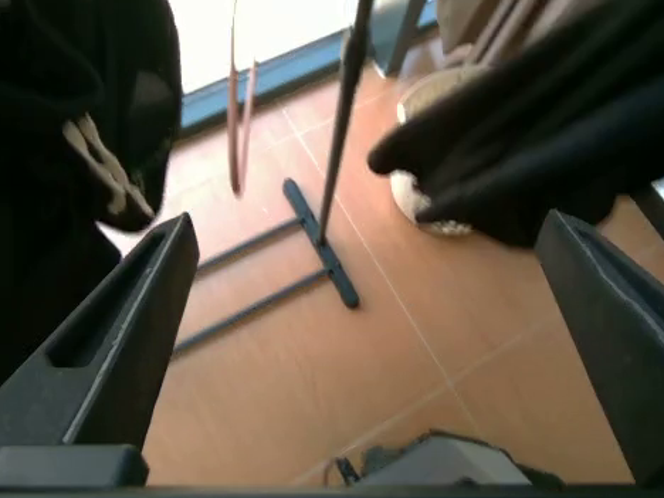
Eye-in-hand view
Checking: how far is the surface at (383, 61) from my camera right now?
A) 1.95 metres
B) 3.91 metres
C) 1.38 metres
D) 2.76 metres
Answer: C
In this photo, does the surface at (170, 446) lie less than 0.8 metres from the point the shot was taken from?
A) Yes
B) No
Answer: B
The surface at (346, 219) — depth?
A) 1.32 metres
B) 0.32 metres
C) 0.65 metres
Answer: A
